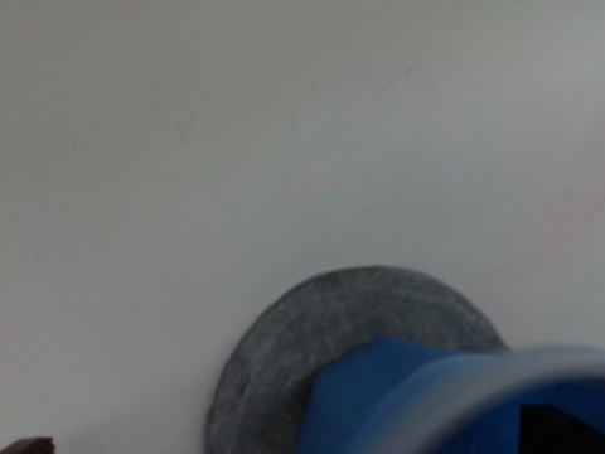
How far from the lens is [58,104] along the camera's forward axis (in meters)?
0.15

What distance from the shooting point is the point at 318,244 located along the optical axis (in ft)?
0.51

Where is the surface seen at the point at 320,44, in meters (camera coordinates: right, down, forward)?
(0.005, -0.049, 0.153)

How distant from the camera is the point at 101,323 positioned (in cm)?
15.3

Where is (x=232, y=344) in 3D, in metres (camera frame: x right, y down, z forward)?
(-0.019, 0.032, 0.155)

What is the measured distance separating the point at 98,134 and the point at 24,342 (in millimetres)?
57

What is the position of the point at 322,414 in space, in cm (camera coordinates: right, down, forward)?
(0.5, 5.0, 15.2)

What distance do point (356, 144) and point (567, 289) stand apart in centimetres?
7.4

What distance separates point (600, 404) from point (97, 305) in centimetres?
14.9

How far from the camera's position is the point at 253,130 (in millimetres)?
152

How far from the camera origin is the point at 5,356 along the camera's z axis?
153 mm

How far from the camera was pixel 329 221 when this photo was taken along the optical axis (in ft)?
0.51

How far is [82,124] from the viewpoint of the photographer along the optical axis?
0.15 m

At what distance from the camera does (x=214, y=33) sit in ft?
0.49

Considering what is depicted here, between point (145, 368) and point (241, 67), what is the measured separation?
8.3cm

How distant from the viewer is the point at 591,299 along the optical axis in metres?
0.16

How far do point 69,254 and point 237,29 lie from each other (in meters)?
0.07

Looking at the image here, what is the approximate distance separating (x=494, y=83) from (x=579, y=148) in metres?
0.03
